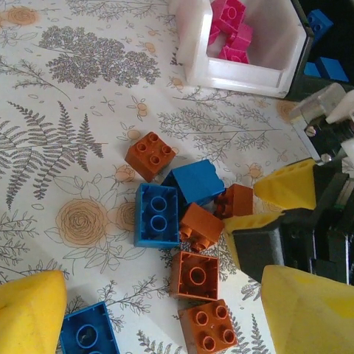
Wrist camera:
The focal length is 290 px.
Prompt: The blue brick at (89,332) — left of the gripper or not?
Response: yes

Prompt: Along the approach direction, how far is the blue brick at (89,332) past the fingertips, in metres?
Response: The approach-axis offset between the TCP and the blue brick at (89,332) is 0.050 metres.

